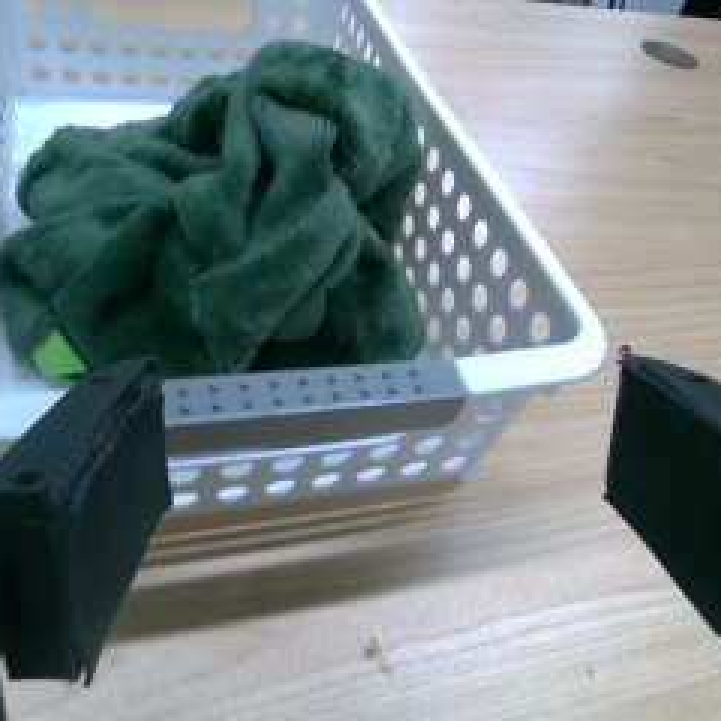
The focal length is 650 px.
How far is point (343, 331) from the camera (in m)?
0.207
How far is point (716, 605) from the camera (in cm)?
7.8
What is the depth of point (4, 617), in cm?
6.7
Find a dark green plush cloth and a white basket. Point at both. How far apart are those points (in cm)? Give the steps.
Dark green plush cloth: at (199, 259), depth: about 18.2 cm
White basket: at (31, 67), depth: about 30.9 cm
Gap across the image: about 15.3 cm
Depth gap = 30.9 - 18.2 = 12.7 cm
Total distance = sqrt(gap across the image^2 + depth gap^2) = sqrt(15.3^2 + 12.7^2) = 19.9 cm
